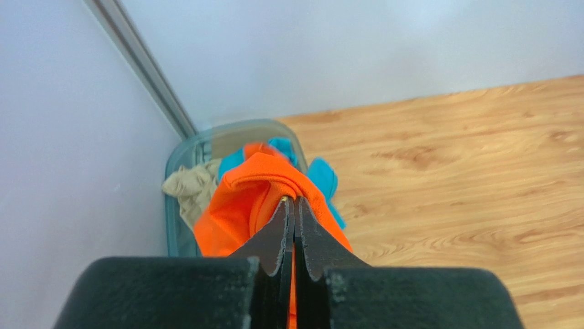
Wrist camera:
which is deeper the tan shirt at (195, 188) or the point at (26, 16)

the tan shirt at (195, 188)

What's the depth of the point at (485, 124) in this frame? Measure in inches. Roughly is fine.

25 in

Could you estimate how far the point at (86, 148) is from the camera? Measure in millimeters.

332 mm

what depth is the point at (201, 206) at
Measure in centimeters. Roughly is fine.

53 cm

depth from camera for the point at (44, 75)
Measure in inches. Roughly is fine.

12 in

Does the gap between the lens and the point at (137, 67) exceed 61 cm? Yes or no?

no

